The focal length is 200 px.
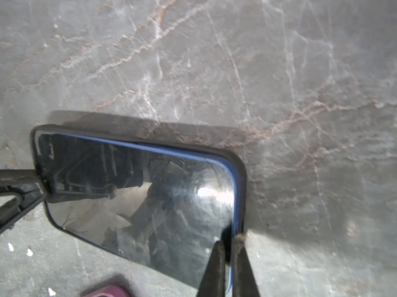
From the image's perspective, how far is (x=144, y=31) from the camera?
0.359ft

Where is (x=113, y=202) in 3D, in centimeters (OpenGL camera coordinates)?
(-5.3, -3.1, -13.8)

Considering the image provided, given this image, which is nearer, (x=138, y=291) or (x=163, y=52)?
(x=163, y=52)

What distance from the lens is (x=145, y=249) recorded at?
134 mm

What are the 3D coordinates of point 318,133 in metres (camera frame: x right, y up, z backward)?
(0.054, 0.006, -0.082)

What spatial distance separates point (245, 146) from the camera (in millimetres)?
99

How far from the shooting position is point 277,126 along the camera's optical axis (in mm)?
89

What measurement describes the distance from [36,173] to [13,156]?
4.9 cm

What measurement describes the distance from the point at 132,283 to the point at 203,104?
13.9cm

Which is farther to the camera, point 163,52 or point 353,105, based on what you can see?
point 163,52

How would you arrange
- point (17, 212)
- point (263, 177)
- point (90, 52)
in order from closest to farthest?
point (263, 177)
point (90, 52)
point (17, 212)

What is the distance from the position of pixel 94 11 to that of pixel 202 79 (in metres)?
0.08

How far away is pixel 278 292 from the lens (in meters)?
0.11

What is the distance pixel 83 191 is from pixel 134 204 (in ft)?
0.14

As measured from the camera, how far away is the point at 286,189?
94mm

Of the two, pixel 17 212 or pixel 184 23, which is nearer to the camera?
pixel 184 23

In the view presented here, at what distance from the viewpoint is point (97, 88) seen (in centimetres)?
13.4

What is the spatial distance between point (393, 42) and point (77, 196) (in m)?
0.19

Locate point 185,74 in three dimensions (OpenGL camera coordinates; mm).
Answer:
(-6, 36, -105)

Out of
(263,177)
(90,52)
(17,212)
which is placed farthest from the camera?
(17,212)

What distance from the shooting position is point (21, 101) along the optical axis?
17.1cm

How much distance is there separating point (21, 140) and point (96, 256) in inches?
4.16

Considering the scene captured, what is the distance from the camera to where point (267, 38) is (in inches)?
3.26
